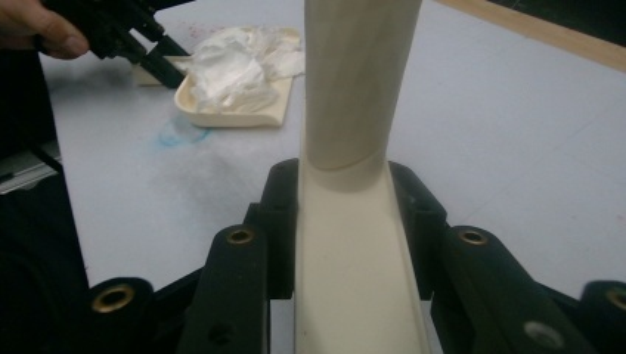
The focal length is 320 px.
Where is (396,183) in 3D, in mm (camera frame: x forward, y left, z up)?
(93, -24, -2)

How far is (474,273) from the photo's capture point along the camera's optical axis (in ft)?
0.197

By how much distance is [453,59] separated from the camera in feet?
1.160

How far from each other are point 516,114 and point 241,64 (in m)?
0.260

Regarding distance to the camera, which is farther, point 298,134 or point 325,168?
point 298,134

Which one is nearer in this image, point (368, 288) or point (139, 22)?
point (368, 288)

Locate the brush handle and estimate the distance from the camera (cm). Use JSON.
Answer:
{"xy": [355, 81], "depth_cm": 7.5}

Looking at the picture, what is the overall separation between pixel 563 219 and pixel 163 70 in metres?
0.364

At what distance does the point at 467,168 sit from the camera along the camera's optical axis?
0.252m

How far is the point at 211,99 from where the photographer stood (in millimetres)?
295

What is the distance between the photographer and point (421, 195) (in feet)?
0.282

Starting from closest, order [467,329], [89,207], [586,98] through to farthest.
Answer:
1. [467,329]
2. [89,207]
3. [586,98]

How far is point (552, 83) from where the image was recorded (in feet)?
1.044

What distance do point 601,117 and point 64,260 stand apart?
0.493 meters

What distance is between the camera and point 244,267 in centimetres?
6.2

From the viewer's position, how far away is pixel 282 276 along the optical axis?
78mm

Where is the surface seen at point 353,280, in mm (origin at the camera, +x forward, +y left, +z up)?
(73, -9, -24)

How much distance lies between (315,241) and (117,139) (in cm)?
29.0
